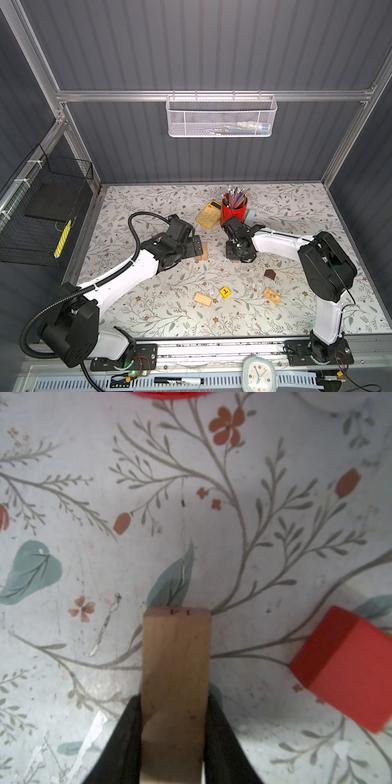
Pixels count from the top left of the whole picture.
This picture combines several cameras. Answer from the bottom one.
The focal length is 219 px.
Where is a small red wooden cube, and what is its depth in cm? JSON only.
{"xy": [360, 668], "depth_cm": 7.5}
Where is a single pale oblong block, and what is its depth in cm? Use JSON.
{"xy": [176, 650], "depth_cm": 7.8}
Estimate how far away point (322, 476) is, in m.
0.080
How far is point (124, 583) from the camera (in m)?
0.091
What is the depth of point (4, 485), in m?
0.088
